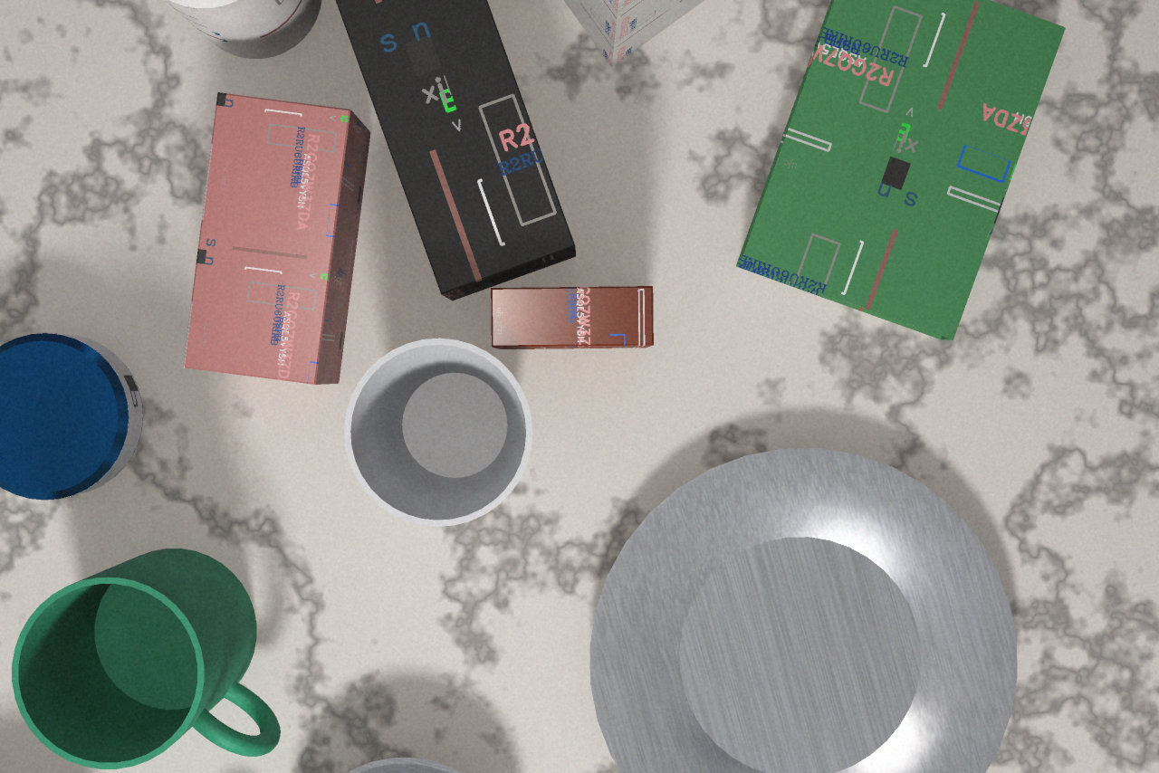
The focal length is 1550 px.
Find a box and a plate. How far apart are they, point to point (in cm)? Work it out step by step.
Box: pixel (277, 240), depth ≈ 74.4 cm
Plate: pixel (803, 626), depth ≈ 81.5 cm
Difference across the image ≈ 32.9 cm
Depth difference = 81.5 − 74.4 = 7.1 cm
Straight-line distance = √(difference across the image² + depth difference²) = √(32.9² + 7.1²) = 33.7 cm
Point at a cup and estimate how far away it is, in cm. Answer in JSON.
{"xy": [438, 432], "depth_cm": 81.4}
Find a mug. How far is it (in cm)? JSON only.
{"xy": [140, 662], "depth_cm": 81.6}
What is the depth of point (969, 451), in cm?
81.9
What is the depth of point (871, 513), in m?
0.81
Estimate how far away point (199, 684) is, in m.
0.70
